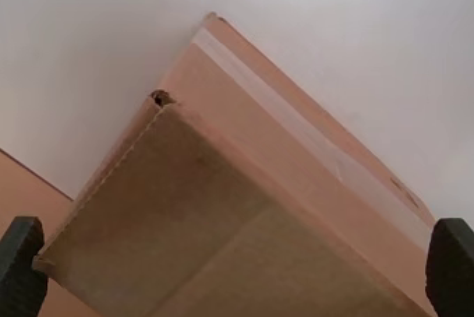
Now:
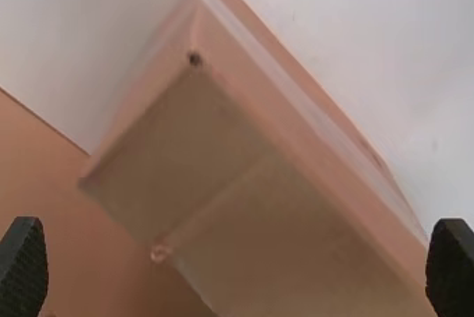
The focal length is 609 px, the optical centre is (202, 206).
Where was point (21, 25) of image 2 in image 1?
[41, 97]
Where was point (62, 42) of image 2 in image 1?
[83, 112]
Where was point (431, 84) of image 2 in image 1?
out of view
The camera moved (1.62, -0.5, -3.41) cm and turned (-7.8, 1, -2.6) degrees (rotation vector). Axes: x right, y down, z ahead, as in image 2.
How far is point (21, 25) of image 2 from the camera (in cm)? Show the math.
Same point in image 1: (41, 97)
Lens distortion: small
Without the rotation = (41, 97) rotated by (7.8, -1, 2.6) degrees = (31, 0)
Disparity in y = 0 - 25 = -25 px
Pixels from centre = 0 - 206 = -206 px
Depth = (focal length * move down - pixels from centre * move ahead) / disparity = (609 * (-0.5) - (-206) * (-3.41)) / (-25) = (-304.5 - 702.46) / (-25) = -1006.96 / (-25) = 40.3 cm
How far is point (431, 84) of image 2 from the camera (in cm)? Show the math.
Same point in image 1: out of view, so can't triangulate
Estimated depth ≈ 41.9 cm
